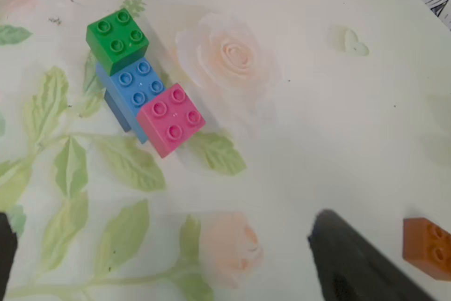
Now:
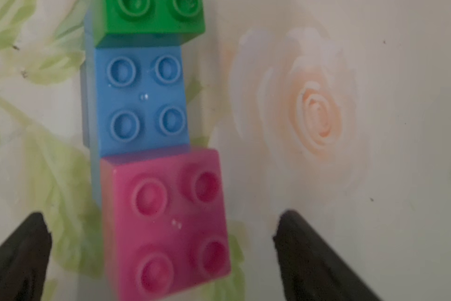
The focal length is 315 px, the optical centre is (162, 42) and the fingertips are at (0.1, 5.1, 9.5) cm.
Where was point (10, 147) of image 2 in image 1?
[92, 151]
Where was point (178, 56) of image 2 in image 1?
[145, 60]
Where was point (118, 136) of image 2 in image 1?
[137, 103]
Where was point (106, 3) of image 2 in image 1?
[106, 52]
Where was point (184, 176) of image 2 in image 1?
[169, 96]
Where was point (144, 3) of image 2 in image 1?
[120, 44]
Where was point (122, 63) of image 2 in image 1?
[124, 75]
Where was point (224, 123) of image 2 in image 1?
[188, 85]
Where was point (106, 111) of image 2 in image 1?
[128, 97]
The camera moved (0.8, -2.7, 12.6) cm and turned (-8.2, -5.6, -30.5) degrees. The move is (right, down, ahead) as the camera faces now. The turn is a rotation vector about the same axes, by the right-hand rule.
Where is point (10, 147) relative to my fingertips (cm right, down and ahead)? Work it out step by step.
Same point in image 1: (92, 151)
Lens distortion: small
Without the rotation = (92, 151) rotated by (8.2, 5.6, 30.5) degrees = (92, 63)
Disparity in y = 63 − 147 = -84 px
Pixels from centre = 63 − 42 = 21 px
Depth = (focal length × move down − pixels from centre × move ahead) / disparity = (315 × (-2.7) − 21 × 12.6) / (-84) = (-850.5 − 264.6) / (-84) = -1115.1 / (-84) = 13.3 cm
Right of the camera ≈ -6.4 cm
Down from the camera ≈ 4.1 cm
From the fingertips = (right, down, depth) − fingertips = (-6.4, 4.1, 13.3) − (0.1, 5.1, 9.5) = (-6.5, -1.0, 3.8) cm
Would closing now pinch that exact spot? no
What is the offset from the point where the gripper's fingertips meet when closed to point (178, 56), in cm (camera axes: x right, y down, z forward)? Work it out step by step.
Same point in image 1: (145, 60)
Lens distortion: small
Without the rotation = (145, 60) rotated by (8.2, 5.6, 30.5) degrees = (179, 14)
Disparity in y = 14 − 56 = -42 px
Pixels from centre = 14 − 42 = -28 px
Depth = (focal length × move down − pixels from centre × move ahead) / disparity = (315 × (-2.7) − (-28) × 12.6) / (-42) = (-850.5 − (-352.8)) / (-42) = -497.7 / (-42) = 11.8 cm
Right of the camera = (x − centre x) × depth / focal length = (178 − 162) × 11.8 / 315 = 0.6 cm
Down from the camera = (y − centre y) × depth / focal length = (56 − 42) × 11.8 / 315 = 0.5 cm
From the fingertips = (right, down, depth) − fingertips = (0.6, 0.5, 11.8) − (0.1, 5.1, 9.5) = (0.5, -4.6, 2.3) cm
Would closing now pinch that exact spot? no
